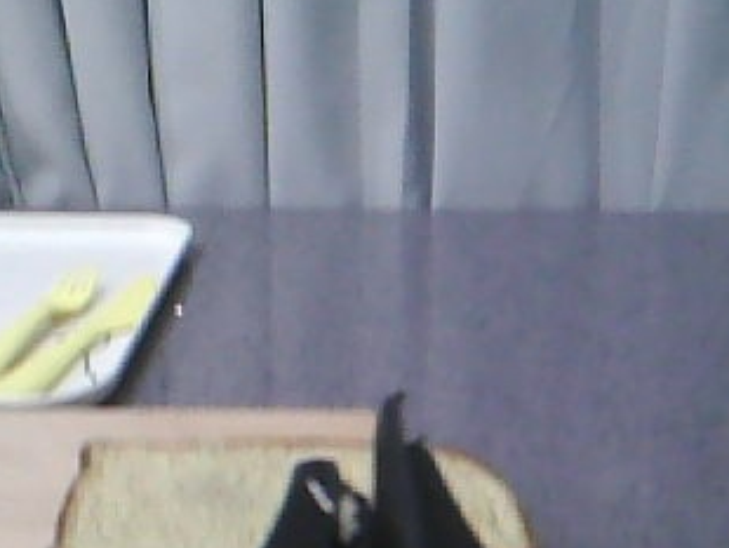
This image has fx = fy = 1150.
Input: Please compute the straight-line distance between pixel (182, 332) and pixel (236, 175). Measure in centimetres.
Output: It comes to 23.8 centimetres.
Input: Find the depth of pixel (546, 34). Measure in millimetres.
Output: I'd say 762 millimetres.
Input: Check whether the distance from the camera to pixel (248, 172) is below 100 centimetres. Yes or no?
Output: yes
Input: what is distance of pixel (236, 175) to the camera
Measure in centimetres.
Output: Close to 80.0 centimetres.
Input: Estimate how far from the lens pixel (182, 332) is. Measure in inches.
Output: 23.0 inches or so.
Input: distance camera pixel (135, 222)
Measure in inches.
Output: I'd estimate 28.2 inches.
